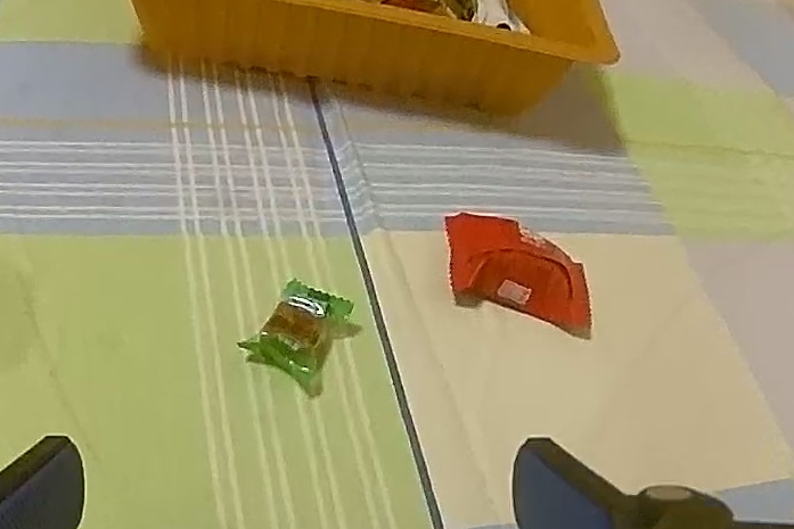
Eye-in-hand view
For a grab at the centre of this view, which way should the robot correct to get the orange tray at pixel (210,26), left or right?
left
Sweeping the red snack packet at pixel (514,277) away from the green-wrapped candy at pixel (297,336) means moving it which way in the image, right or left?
right
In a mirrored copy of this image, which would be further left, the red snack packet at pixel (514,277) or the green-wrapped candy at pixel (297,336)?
the red snack packet
